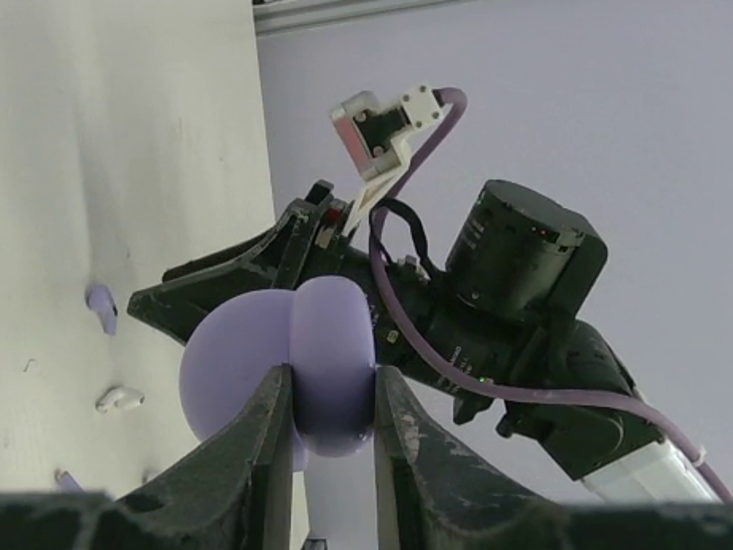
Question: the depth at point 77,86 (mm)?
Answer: 363 millimetres

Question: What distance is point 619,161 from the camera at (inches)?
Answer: 31.4 inches

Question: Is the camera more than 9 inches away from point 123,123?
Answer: yep

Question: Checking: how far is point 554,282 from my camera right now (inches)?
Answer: 12.6 inches

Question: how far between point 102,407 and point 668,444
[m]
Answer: 0.324 metres

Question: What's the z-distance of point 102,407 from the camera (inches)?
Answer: 13.7 inches

